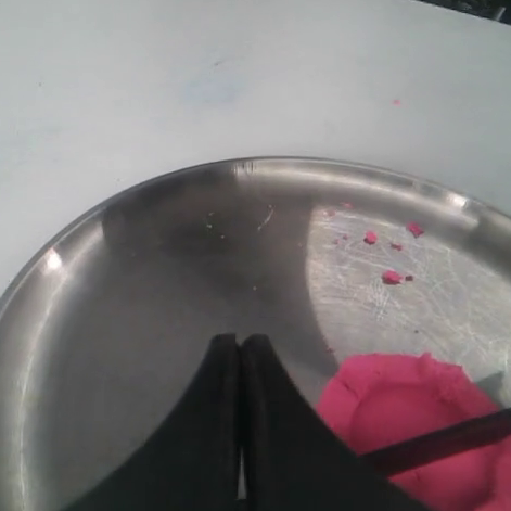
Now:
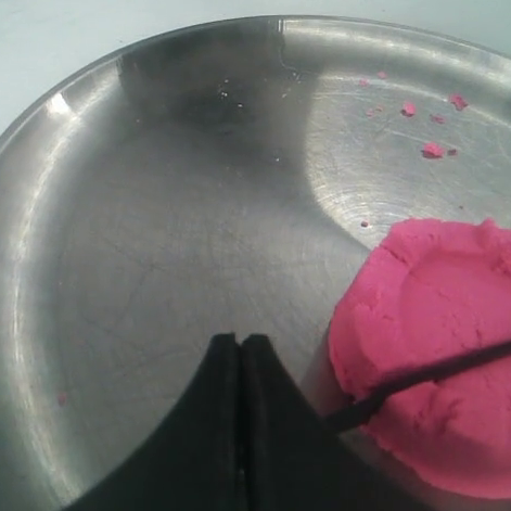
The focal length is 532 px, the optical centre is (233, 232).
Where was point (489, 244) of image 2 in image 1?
[427, 376]
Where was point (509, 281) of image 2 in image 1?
[445, 409]
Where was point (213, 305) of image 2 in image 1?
hidden
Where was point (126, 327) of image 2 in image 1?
[116, 452]
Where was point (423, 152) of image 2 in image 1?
[383, 278]
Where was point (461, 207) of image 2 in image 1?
[416, 331]
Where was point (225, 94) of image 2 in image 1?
[210, 226]
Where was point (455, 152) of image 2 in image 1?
[411, 278]
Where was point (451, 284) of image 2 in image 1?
[395, 413]
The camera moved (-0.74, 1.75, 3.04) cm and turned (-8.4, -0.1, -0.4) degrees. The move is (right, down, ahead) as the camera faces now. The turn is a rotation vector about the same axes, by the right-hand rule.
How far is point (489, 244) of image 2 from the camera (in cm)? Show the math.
In image 1: (427, 376)
Lens distortion: small
With the camera's turn undone = (427, 376) rotated by (8.4, 0.1, 0.4) degrees = (422, 296)
Disparity in x = 422 − 489 = -67 px
Pixels from centre = 422 − 233 = 189 px
Depth = (focal length × move right − pixels from centre × move ahead) / disparity = (532 × (-0.74) − 189 × 3.04) / (-67) = (-393.68 − 574.56) / (-67) = -968.24 / (-67) = 14.5 cm
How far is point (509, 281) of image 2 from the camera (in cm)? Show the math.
In image 1: (445, 409)
Lens distortion: small
With the camera's turn undone = (445, 409) rotated by (8.4, 0.1, 0.4) degrees = (437, 327)
Disparity in x = 437 − 509 = -72 px
Pixels from centre = 437 − 233 = 204 px
Depth = (focal length × move right − pixels from centre × move ahead) / disparity = (532 × (-0.74) − 204 × 3.04) / (-72) = (-393.68 − 620.16) / (-72) = -1013.84 / (-72) = 14.1 cm
